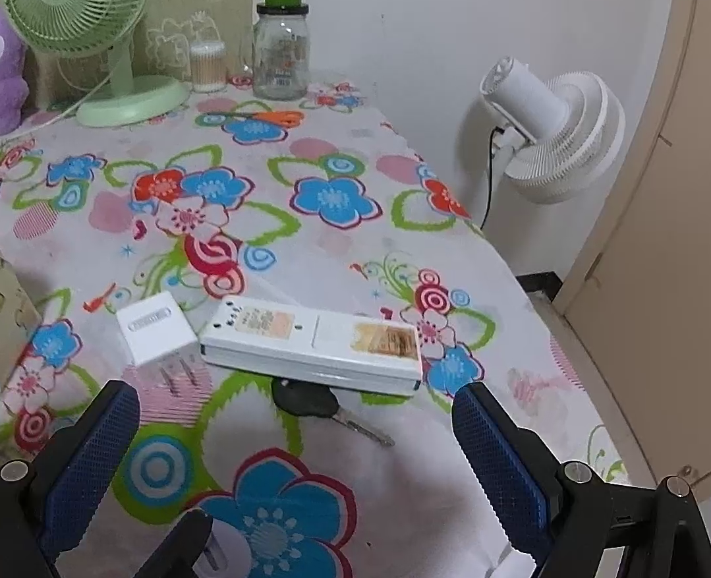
[INFO] real distance the spot at pixel (31, 237) to the key near (308, 403): 0.284m
[INFO] straight-line distance the spot at pixel (11, 432) to the spot at pixel (237, 142): 0.370m
[INFO] viewer distance to the spot at pixel (502, 223): 1.080m
[INFO] white charger plug (x, y): (157, 330)
[INFO] worktop position in the image: (338, 244)
